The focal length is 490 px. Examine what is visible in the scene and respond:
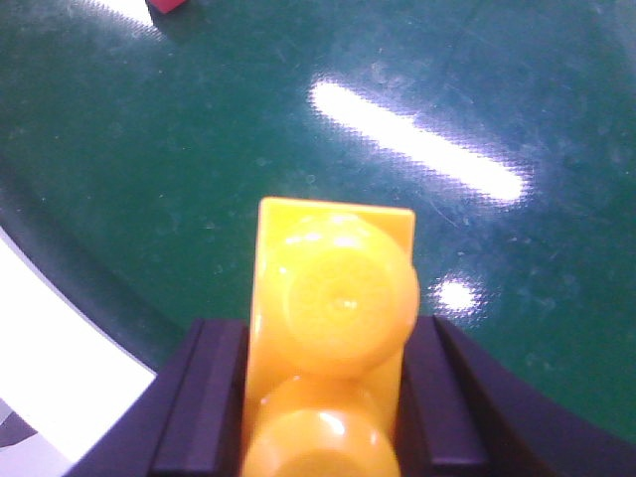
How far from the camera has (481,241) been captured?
36.8 centimetres

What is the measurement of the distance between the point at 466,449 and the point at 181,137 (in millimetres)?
349

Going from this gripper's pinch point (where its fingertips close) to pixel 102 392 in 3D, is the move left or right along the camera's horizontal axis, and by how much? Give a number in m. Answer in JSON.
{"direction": "left", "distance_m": 0.120}

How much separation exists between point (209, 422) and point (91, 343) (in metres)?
0.231

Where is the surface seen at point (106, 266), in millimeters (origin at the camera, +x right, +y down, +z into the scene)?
(-147, 33, 351)

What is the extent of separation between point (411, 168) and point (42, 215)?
0.917 feet

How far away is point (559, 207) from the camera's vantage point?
380 millimetres

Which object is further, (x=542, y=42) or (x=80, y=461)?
(x=542, y=42)

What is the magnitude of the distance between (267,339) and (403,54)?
0.398m

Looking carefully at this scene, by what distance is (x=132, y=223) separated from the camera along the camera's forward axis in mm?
365

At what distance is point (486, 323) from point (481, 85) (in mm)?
206

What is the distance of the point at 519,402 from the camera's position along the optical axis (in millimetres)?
83

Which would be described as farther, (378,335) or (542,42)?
(542,42)

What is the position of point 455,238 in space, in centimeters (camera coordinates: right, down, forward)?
(10.4, 1.4, 36.8)

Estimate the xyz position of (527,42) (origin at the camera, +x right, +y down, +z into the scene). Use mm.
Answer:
(191, -161, 450)

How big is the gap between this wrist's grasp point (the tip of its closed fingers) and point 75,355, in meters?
0.225

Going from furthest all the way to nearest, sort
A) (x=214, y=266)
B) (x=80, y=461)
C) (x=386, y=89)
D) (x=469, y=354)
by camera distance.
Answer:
(x=386, y=89), (x=214, y=266), (x=469, y=354), (x=80, y=461)

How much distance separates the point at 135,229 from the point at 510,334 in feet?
0.905

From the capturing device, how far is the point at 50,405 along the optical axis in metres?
0.278

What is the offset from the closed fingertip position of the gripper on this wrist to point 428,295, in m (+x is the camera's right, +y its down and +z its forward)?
(0.080, 0.023, 0.231)

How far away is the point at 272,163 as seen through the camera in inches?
15.32

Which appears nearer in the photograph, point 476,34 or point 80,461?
point 80,461

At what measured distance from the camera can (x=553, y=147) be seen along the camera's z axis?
1.319 feet

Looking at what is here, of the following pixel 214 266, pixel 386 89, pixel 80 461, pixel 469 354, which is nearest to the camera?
pixel 80 461

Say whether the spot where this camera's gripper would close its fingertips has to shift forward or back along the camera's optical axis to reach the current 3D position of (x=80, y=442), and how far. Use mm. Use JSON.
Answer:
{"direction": "forward", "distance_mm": 150}

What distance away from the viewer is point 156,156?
15.27 inches

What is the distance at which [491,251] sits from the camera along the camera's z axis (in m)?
0.364
